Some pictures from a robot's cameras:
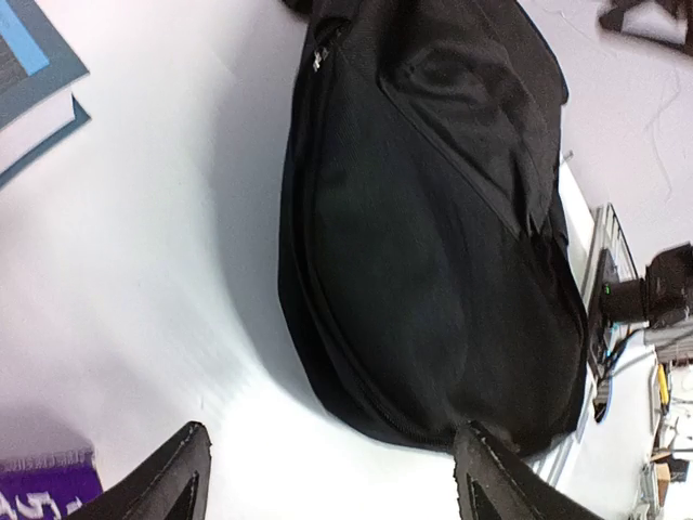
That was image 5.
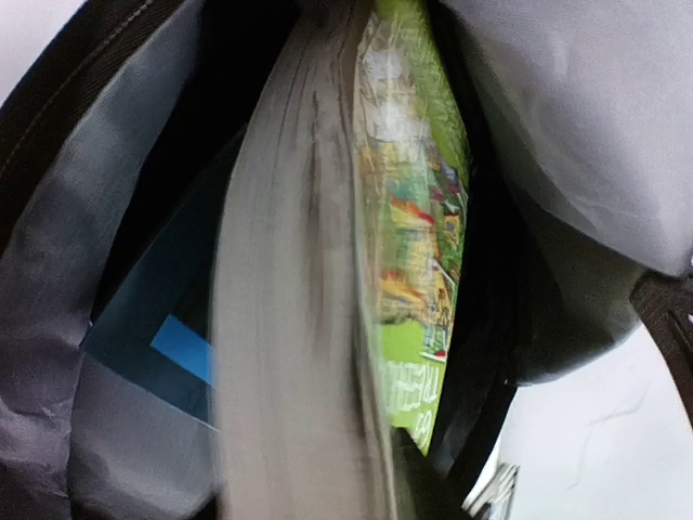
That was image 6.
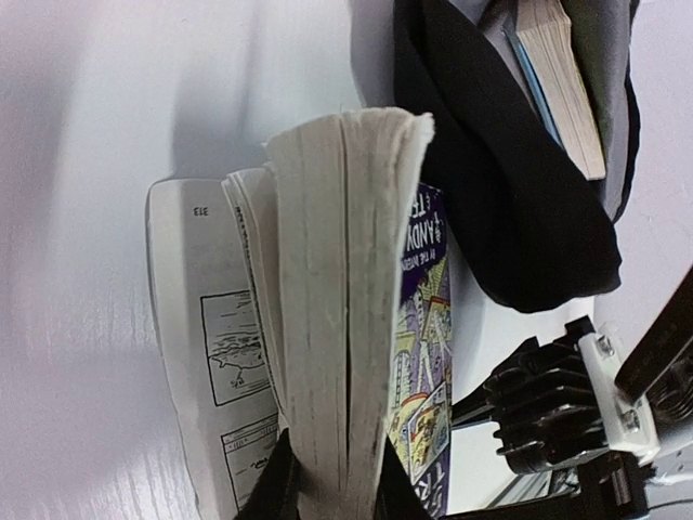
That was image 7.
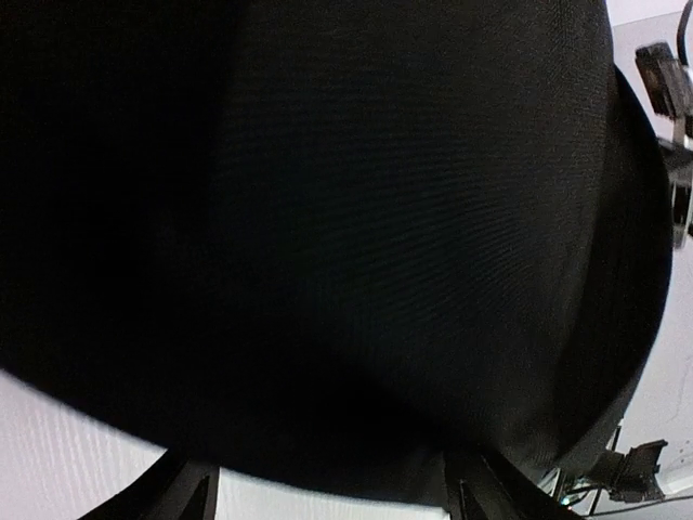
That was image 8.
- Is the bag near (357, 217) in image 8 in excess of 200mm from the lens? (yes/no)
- no
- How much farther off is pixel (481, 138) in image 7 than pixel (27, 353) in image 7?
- Estimated 67mm.
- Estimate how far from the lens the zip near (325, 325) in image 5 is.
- It's about 147mm away.
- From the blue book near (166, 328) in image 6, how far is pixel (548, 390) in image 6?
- I'd say 566mm.
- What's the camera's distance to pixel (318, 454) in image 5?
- 182mm or so.
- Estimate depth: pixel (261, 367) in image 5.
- 178mm or so.
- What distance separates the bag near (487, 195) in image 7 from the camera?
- Its depth is about 157mm.
